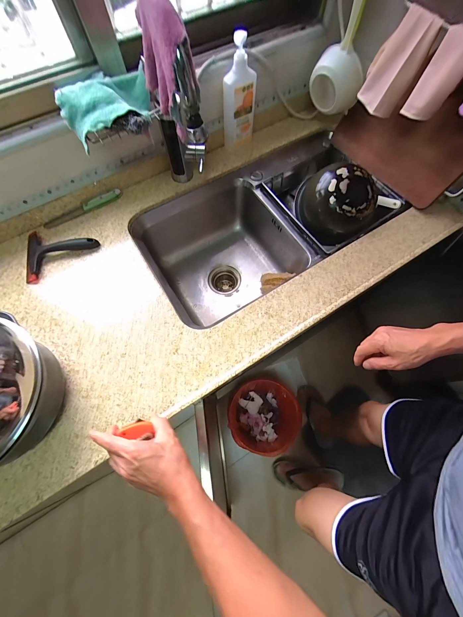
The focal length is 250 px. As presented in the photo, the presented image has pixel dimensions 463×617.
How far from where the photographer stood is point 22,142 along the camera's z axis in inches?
20.79

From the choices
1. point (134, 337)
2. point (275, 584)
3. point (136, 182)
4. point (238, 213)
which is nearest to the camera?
point (275, 584)

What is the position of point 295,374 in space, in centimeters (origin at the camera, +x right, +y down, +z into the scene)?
(30.7, 31.8, 121.5)

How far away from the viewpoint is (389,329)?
45.4cm

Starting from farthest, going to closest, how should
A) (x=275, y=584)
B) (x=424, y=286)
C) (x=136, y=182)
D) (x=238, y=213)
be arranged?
(x=424, y=286) > (x=238, y=213) > (x=136, y=182) > (x=275, y=584)

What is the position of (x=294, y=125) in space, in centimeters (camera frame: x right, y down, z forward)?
(19.8, -57.4, 79.2)

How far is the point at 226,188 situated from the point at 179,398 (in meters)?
0.60

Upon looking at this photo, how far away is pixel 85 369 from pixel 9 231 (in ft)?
1.35

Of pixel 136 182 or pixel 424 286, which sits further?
pixel 424 286

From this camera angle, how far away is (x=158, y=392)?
0.50 meters

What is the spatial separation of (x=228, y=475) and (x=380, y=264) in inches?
42.85

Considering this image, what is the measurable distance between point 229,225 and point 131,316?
1.573ft

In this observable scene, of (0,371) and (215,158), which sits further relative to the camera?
(215,158)

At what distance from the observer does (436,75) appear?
0.47m

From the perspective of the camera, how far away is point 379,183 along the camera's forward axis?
0.72 metres

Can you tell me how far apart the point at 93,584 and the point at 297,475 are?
0.98m

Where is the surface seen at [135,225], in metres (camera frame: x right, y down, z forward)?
(-0.258, -0.223, 0.682)

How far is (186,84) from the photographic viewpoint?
0.37m

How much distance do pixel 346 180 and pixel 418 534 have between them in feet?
2.31

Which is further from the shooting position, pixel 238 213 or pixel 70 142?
pixel 238 213

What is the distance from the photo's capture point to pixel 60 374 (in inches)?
19.99

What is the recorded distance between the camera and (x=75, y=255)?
61.8cm

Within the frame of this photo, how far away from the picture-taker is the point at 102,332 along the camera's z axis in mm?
550
